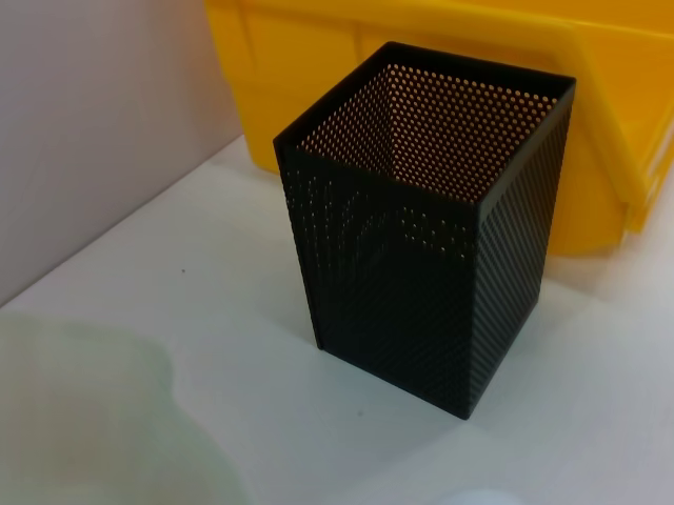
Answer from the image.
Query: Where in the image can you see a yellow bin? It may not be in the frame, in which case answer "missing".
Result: [316, 62]
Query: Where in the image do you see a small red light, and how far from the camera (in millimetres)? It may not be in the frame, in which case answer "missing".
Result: missing
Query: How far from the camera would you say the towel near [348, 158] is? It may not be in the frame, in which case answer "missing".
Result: missing
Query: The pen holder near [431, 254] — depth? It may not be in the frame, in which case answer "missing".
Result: ~203 mm
